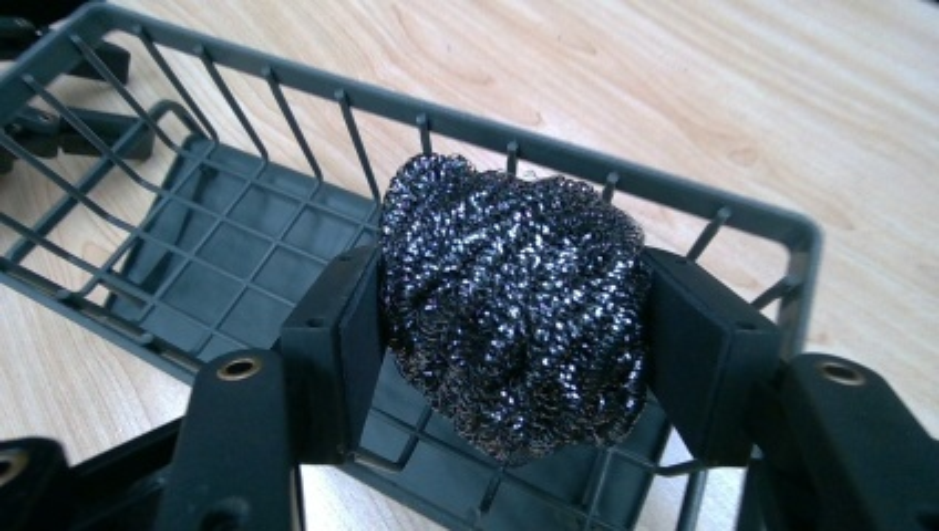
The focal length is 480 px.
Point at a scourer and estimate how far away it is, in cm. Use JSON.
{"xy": [517, 279], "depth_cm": 8.2}
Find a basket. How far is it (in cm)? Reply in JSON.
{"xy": [198, 193], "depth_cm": 20.5}
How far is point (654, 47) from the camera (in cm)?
28.3
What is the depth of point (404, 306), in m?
0.090
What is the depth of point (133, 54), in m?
0.312
